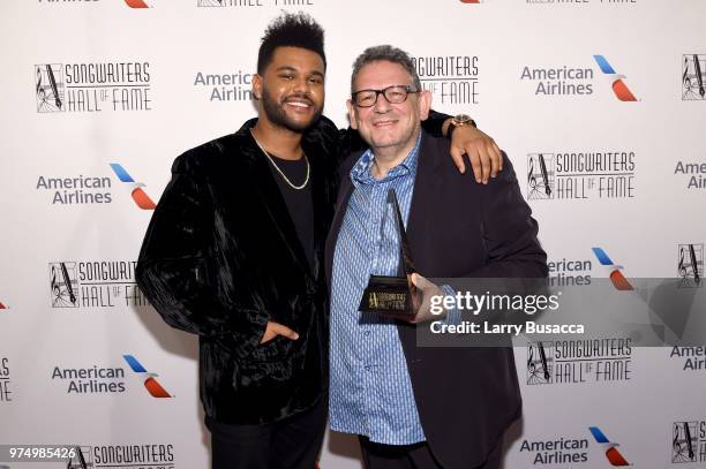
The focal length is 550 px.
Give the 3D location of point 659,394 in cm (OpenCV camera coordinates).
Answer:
(147, 77, 263)

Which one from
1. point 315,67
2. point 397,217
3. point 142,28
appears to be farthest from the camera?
point 142,28

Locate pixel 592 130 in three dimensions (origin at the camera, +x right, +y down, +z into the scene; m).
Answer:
(1.08, -0.47, 2.48)

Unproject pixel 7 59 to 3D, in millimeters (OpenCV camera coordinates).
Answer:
(-1481, -752, 2357)

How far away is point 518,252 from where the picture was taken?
155 cm

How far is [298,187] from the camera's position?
1825 mm

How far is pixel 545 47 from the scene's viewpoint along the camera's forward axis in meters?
2.43

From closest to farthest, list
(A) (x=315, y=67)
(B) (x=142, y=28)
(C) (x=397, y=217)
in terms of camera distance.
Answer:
1. (C) (x=397, y=217)
2. (A) (x=315, y=67)
3. (B) (x=142, y=28)

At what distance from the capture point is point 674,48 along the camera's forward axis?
2467mm

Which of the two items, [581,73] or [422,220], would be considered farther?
[581,73]

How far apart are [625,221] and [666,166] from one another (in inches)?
12.2

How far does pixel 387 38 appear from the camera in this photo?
238cm

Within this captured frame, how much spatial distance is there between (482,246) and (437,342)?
303 mm

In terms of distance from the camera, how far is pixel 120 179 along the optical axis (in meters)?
2.42

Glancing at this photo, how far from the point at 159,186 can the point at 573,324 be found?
83.3 inches

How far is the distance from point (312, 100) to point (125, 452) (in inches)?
73.5

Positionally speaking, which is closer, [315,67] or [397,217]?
[397,217]

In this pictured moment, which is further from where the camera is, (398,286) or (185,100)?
(185,100)

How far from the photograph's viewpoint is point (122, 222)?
2.44m

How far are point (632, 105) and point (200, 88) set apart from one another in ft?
6.32

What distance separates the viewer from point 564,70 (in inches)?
96.3

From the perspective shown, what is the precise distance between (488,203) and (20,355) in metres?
2.20

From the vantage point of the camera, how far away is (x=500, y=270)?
59.1 inches
